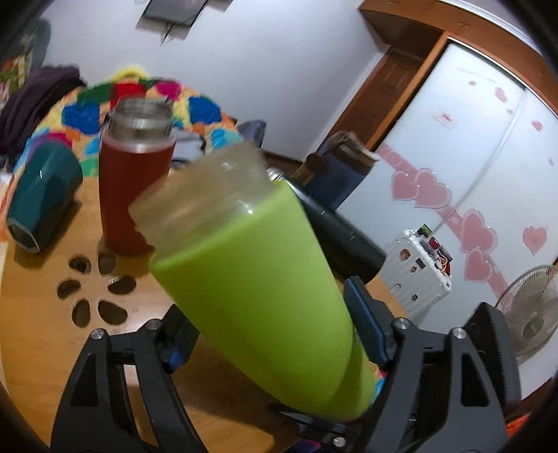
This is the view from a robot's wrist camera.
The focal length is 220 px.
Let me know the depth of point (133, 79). ~50.5 cm.
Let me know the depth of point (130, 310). ~12.8 cm.
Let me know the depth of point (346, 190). ~31.8 cm.
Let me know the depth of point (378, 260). ~26.5 cm.
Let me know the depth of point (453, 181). ~98.0 cm.
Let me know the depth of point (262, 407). ~12.1 cm.
